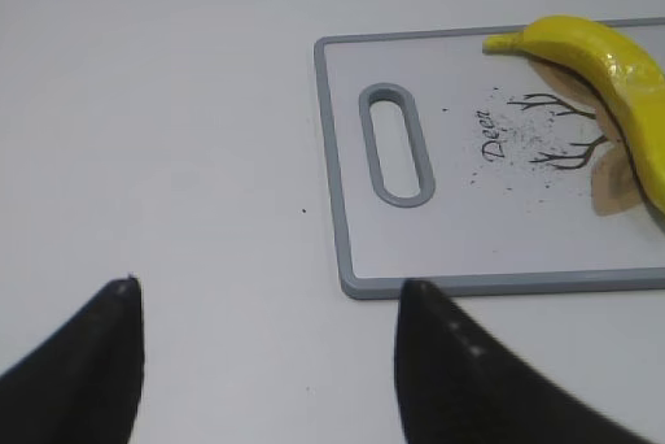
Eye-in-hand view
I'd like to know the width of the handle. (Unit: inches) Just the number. 1.6
